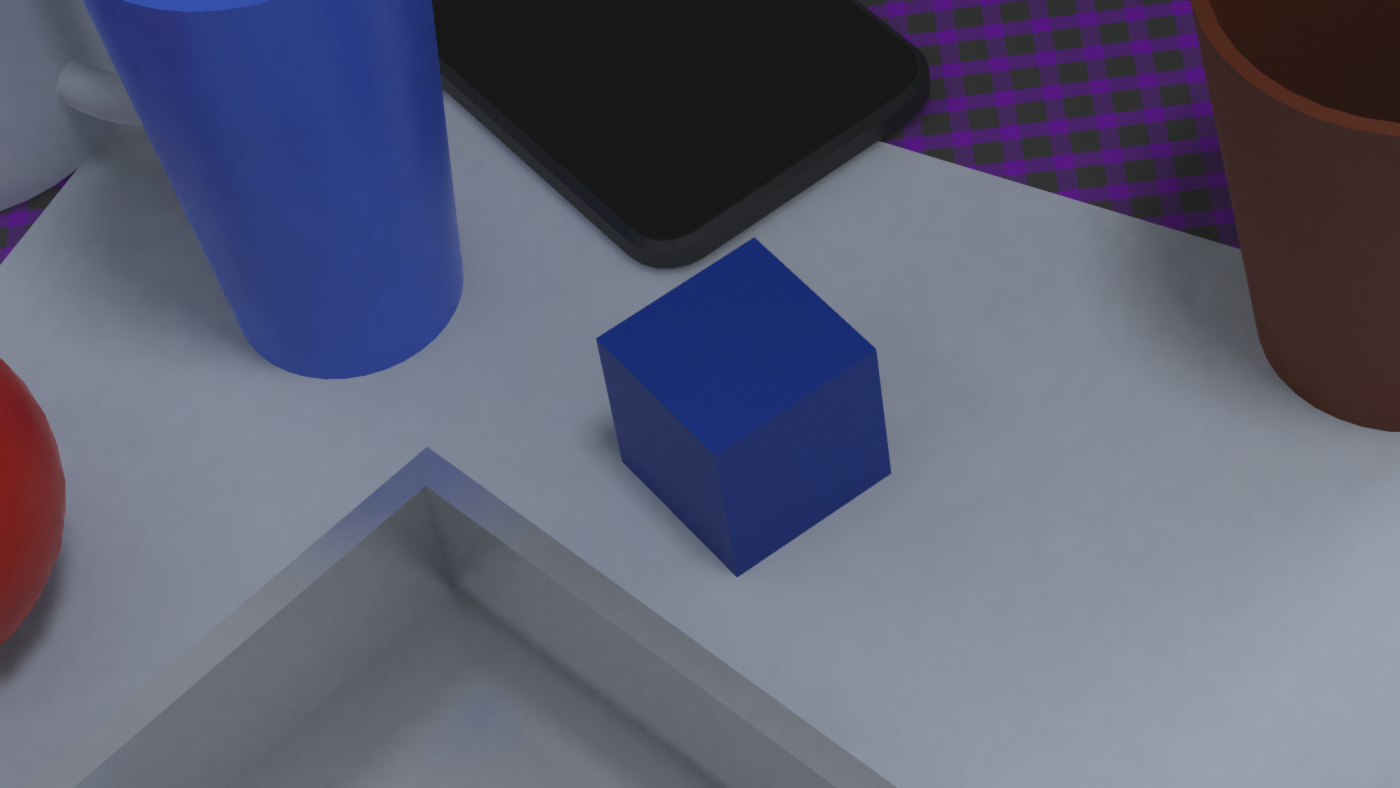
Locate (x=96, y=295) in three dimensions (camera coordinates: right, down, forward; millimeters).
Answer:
(-122, -20, 731)

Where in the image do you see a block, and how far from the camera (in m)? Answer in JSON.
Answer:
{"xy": [746, 405], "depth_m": 0.646}

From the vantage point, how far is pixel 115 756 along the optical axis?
61.8 cm

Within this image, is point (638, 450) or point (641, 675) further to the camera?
point (638, 450)

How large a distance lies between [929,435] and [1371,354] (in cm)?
8.5

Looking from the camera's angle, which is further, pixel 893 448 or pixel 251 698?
pixel 893 448

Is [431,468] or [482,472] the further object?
[482,472]

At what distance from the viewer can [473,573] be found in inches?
25.88

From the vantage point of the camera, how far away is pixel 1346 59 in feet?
2.218

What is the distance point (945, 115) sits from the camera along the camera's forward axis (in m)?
0.737

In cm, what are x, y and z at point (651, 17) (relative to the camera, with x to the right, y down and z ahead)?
(-1.0, -7.8, 75.1)

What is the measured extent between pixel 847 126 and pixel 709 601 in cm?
11.3

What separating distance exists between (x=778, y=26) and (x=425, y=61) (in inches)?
4.23

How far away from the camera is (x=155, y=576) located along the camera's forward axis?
0.683 metres

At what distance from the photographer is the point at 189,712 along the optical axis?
627 mm

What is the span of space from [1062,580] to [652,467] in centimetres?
7.9

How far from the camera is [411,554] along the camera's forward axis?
2.145 feet

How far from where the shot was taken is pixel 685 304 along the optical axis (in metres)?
0.663
